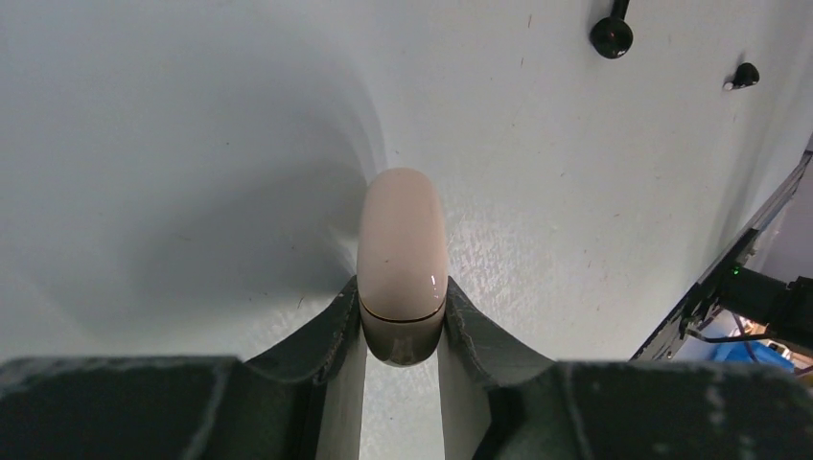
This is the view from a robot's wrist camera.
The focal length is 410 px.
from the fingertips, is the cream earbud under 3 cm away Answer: no
